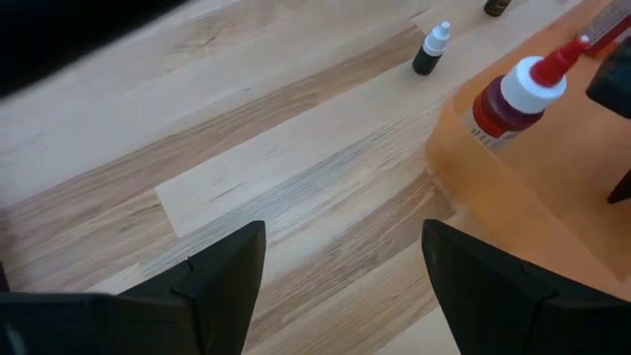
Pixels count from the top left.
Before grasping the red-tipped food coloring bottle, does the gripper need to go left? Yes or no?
No
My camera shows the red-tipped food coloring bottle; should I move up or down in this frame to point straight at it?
up
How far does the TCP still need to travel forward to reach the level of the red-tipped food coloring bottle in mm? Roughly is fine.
79
